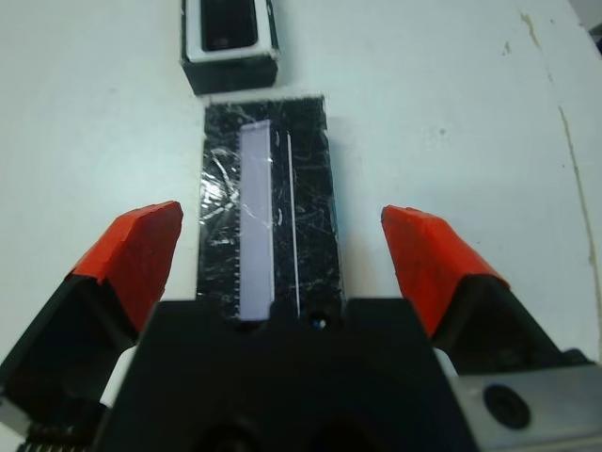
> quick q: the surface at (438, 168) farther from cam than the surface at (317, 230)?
yes
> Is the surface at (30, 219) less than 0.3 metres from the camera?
yes
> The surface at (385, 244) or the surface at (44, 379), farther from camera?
the surface at (385, 244)
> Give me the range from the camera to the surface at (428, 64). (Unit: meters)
0.159 metres
